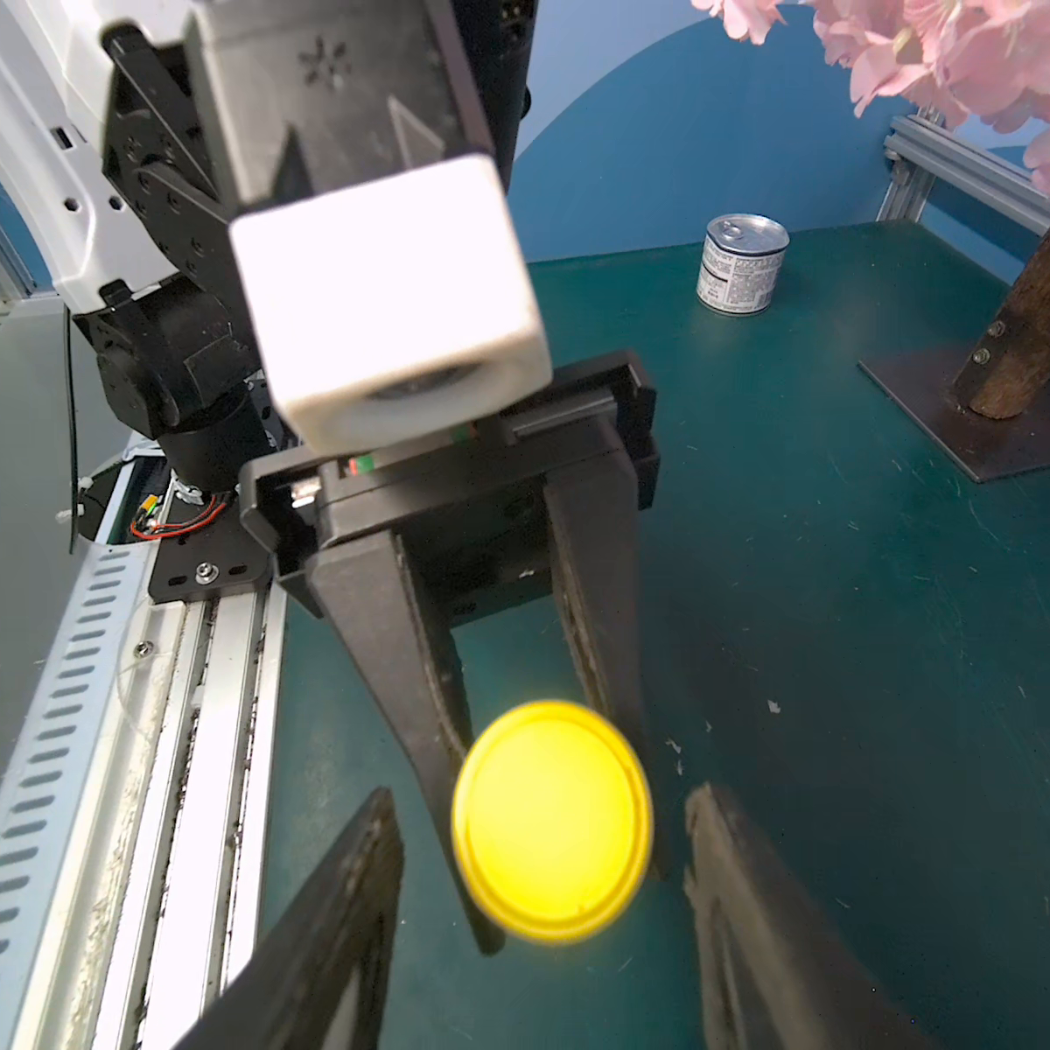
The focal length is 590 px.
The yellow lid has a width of 33 millimetres.
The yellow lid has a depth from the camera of 95 millimetres.
